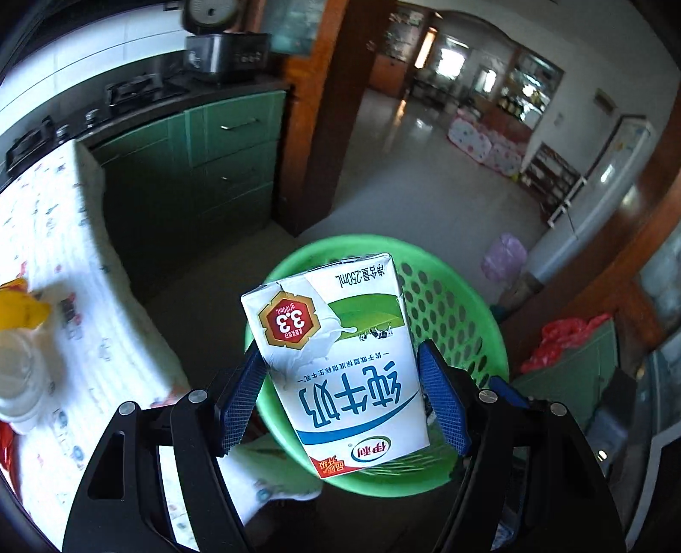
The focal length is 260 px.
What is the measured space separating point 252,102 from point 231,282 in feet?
2.41

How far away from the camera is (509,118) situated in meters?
3.08

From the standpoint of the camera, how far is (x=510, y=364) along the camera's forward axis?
2.824 feet

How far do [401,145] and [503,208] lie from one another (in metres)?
1.25

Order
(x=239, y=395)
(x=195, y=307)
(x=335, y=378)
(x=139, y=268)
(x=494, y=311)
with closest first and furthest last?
1. (x=239, y=395)
2. (x=335, y=378)
3. (x=139, y=268)
4. (x=195, y=307)
5. (x=494, y=311)

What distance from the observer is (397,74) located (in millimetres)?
3733

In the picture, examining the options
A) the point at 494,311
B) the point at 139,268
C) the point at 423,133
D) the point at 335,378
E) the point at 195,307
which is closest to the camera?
the point at 335,378

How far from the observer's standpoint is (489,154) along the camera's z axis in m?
2.80

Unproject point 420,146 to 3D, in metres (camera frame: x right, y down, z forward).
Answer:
(0.907, -1.481, 2.659)

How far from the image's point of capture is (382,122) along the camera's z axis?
2895 millimetres

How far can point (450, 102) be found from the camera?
4.17 meters

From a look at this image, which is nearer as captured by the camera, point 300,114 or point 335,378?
point 335,378

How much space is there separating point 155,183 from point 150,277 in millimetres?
416

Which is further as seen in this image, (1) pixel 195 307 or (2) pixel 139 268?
(1) pixel 195 307

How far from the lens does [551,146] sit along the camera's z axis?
250.3 centimetres

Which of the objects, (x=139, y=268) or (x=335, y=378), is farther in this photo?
(x=139, y=268)

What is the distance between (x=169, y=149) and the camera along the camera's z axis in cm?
60.6

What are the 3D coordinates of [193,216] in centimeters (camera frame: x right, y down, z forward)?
(-55.5, -22.6, 87.2)

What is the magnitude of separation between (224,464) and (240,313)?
3.104 feet

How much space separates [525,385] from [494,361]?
2.621 feet

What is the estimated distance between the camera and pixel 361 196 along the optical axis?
1.71 m

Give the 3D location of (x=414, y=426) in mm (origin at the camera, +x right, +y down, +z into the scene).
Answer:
(37, 75, 114)

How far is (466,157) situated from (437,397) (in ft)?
11.96
